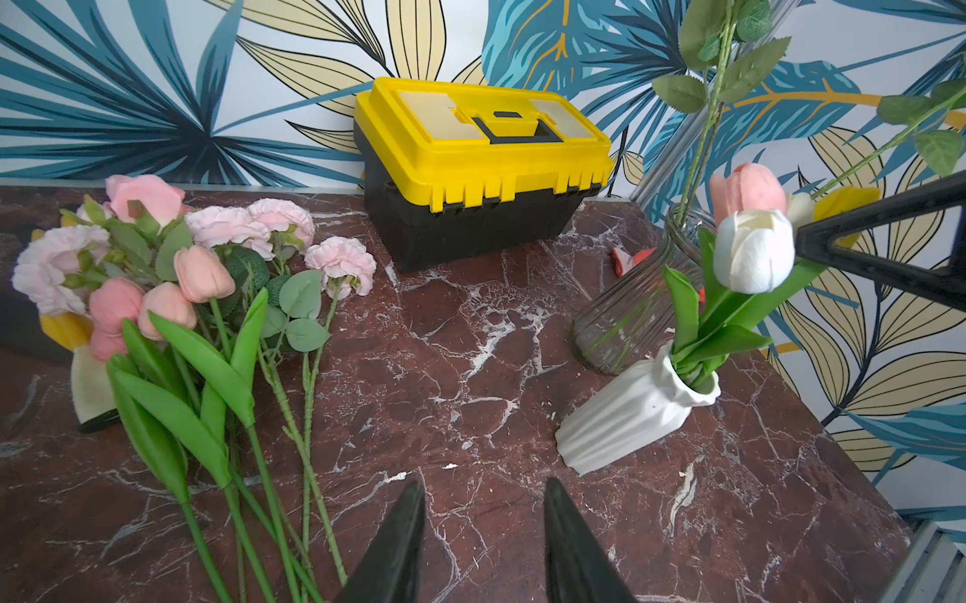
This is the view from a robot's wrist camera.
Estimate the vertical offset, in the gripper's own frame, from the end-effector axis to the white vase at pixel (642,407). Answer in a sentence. For the arm to point straight at the white vase at pixel (642,407), its up/down shift in the end effector's frame is 117 millimeters down.
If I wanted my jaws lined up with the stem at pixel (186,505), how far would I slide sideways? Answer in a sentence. I need to move sideways to line up with the stem at pixel (186,505), and the move is 221 millimeters to the left.
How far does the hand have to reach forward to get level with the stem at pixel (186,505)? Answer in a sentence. Moving straight along its axis, the tool tip reaches the level of the stem at pixel (186,505) after 98 millimeters.
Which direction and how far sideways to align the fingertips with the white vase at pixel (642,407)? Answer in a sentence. In the left-right direction, the white vase at pixel (642,407) is displaced from the claw by 135 millimeters to the right.
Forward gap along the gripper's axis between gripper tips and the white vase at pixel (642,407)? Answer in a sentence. In the gripper's forward direction, the gap from the tips to the white vase at pixel (642,407) measures 154 millimeters.
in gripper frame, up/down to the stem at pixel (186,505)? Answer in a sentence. Measured in the wrist cam image, the stem at pixel (186,505)'s vertical distance from the end effector's aim line is 154 millimeters down.
